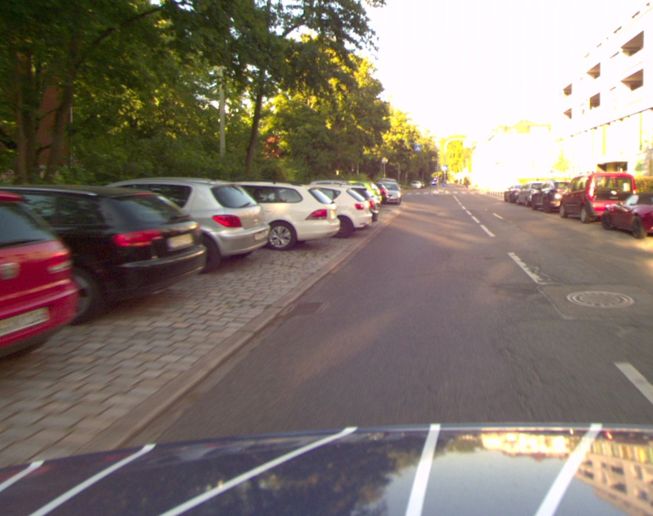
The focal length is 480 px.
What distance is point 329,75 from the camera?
14.1 metres

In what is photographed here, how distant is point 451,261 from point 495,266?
1.09 metres

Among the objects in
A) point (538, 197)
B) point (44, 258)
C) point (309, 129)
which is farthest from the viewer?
point (309, 129)

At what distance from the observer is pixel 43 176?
1189cm

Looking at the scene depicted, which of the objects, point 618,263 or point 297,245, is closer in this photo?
point 618,263

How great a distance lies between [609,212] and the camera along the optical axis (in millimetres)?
12974

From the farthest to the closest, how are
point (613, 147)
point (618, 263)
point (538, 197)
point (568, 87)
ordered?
1. point (568, 87)
2. point (613, 147)
3. point (538, 197)
4. point (618, 263)

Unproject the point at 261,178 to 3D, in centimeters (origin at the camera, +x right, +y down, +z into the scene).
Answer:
(-219, -296, 1821)

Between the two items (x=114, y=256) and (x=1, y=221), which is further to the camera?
(x=114, y=256)

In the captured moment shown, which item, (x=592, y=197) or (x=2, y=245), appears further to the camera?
(x=592, y=197)

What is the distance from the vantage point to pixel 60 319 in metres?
4.51

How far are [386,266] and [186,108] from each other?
36.1 m

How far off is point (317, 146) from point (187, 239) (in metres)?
24.8

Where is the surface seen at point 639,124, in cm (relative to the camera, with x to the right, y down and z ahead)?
(2366, -985, 3089)

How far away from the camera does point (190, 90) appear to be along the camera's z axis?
4144 centimetres

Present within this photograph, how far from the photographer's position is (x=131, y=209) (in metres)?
6.25

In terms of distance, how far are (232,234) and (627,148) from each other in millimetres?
36773

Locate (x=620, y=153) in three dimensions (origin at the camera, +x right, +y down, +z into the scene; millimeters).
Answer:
(24762, -8530, 35146)

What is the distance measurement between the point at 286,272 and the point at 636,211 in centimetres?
908

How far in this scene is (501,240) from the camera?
12.3 meters

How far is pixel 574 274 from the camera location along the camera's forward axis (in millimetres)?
7467

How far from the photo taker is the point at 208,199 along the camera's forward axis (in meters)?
8.35

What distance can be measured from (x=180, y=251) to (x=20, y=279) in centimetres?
241
